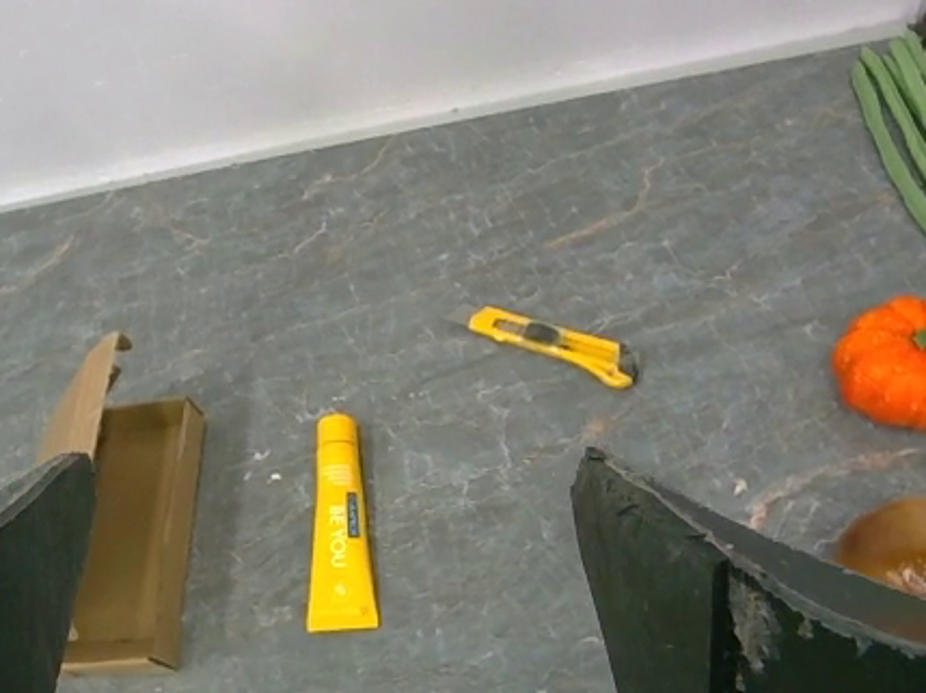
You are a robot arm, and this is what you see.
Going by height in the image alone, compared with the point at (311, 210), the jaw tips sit lower.
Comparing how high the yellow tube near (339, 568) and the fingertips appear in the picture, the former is lower.
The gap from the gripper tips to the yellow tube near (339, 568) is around 42.0 cm.
